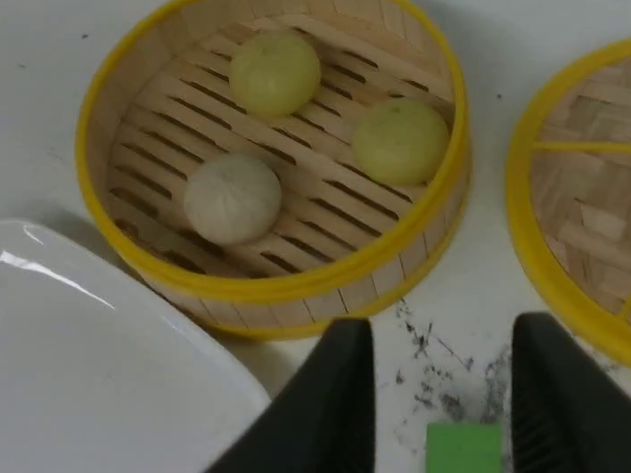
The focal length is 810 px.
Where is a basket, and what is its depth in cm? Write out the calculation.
Pixel: (149, 146)
Endpoints: (77, 169), (467, 138)
Size in the image = √((467 − 77)² + (169 − 138)²) = 391 px
Real size ≈ 21.5 cm
Depth = focal length × real size ÷ size in the image = 810 × 21.5 ÷ 391 = 44.5 cm
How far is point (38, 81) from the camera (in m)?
0.57
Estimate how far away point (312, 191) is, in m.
0.47
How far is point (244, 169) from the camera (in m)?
0.44
